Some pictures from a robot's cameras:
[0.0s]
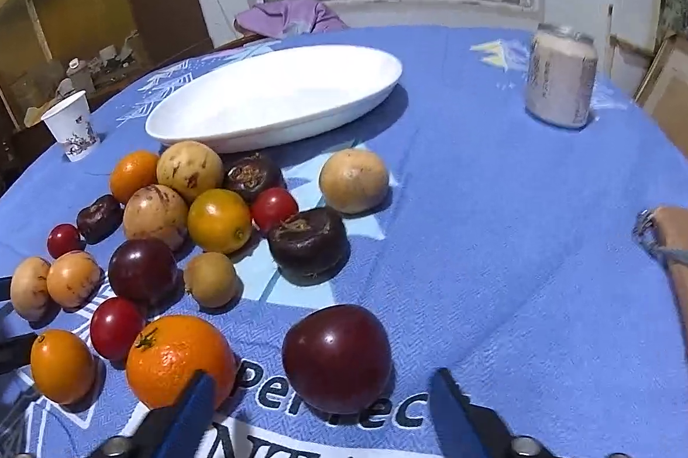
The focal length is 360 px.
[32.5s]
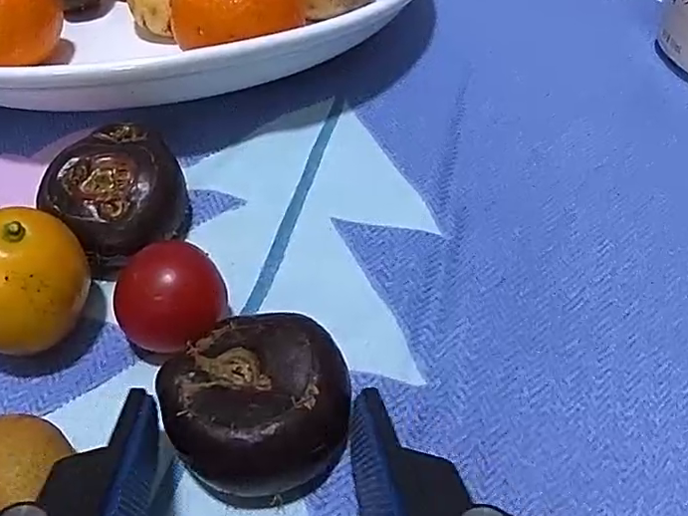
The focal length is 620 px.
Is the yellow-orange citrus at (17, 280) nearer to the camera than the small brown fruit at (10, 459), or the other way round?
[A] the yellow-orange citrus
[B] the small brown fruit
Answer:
B
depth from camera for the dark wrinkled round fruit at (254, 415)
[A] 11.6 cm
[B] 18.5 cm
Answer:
A
